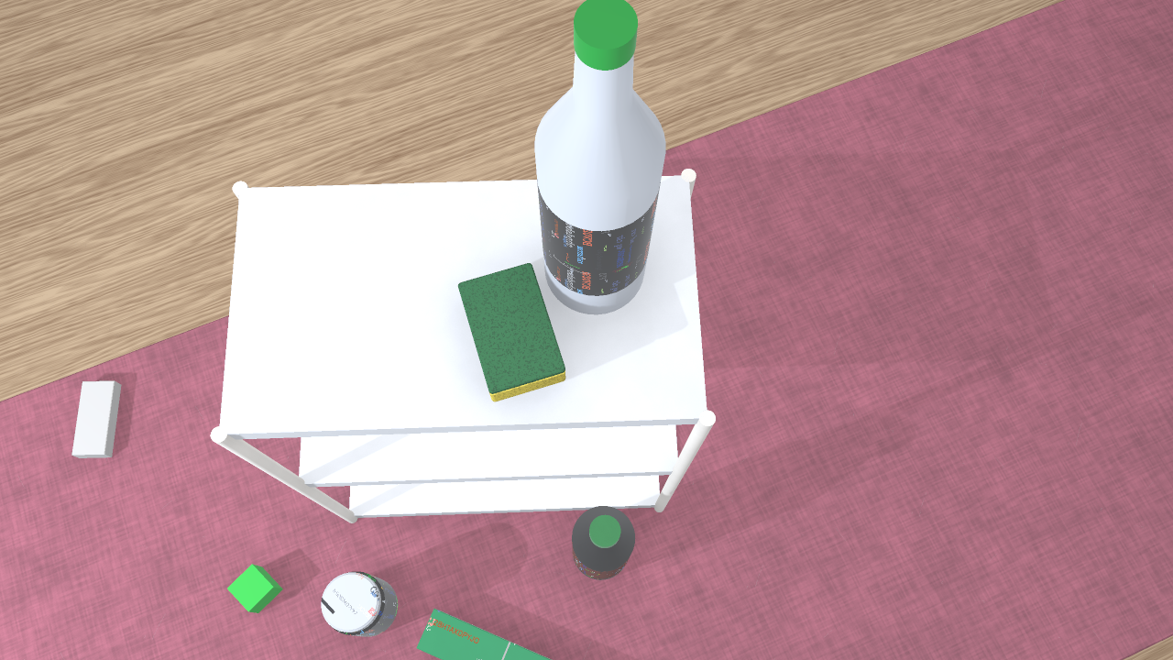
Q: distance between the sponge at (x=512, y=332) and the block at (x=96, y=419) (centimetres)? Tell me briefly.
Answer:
Approximately 67.8 centimetres.
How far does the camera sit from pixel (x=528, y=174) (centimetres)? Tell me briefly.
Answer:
211.8 centimetres, roughly.
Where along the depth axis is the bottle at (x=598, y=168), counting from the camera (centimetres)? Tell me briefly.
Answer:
The camera is 53.1 centimetres from the bottle at (x=598, y=168).
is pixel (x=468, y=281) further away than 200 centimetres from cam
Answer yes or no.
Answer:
No.
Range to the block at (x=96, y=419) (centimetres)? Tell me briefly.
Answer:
It's roughly 112.3 centimetres from the lens.
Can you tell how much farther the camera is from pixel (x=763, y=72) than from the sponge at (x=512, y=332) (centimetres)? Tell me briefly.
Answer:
Something like 151.4 centimetres.
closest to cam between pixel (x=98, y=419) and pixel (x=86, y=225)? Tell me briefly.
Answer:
Looks like pixel (x=98, y=419).
